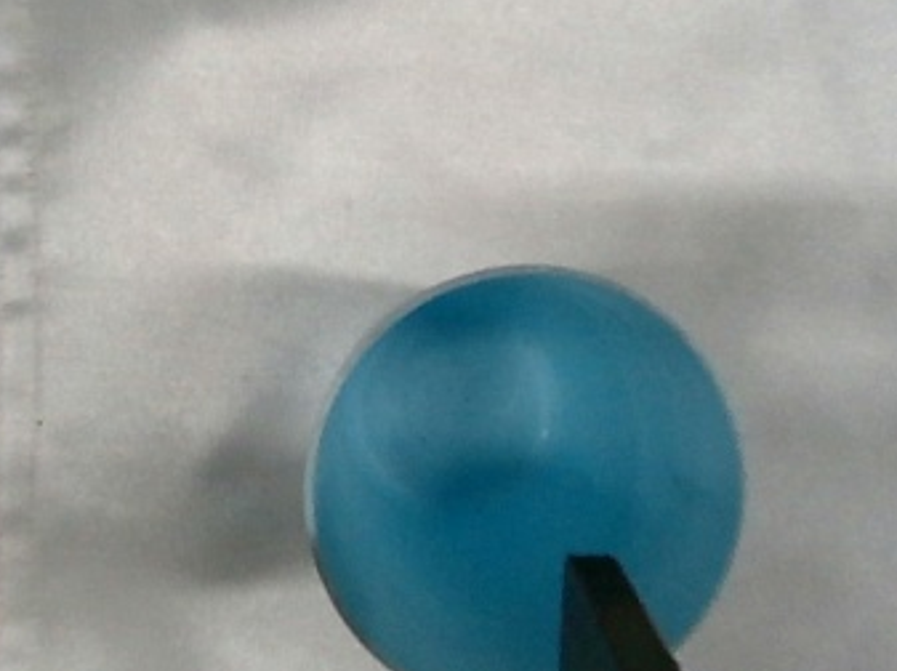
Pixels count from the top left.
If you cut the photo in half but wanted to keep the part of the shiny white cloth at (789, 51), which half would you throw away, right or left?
Left
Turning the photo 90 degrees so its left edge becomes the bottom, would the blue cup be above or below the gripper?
Above
